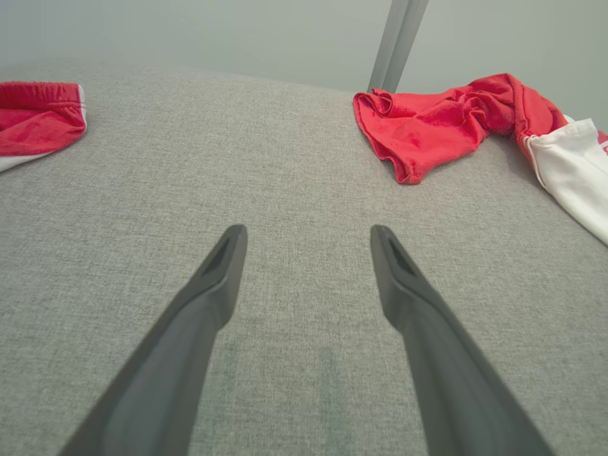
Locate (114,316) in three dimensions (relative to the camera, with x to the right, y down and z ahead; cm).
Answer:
(-8.9, 4.2, 14.3)

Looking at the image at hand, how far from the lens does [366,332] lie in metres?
0.159

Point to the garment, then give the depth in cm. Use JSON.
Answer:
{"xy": [463, 120], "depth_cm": 29.9}

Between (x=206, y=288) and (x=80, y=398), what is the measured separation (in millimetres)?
94

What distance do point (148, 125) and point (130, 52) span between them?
0.488m

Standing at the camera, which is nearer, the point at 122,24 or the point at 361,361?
the point at 361,361

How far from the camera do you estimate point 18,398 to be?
11.7 cm

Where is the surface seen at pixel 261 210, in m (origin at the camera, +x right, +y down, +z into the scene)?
(-0.027, -0.011, 0.201)

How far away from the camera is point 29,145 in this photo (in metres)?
0.193

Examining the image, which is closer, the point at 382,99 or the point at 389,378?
the point at 389,378

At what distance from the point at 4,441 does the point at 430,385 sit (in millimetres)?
153

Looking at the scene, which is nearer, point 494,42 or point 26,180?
point 26,180

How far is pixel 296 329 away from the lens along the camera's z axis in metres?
0.154

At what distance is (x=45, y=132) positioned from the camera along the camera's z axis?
20.1 centimetres

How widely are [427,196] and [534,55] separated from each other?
63.7 centimetres

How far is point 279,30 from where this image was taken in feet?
1.879

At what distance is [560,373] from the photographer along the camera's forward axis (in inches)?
6.27

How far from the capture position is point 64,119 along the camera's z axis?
0.217 meters
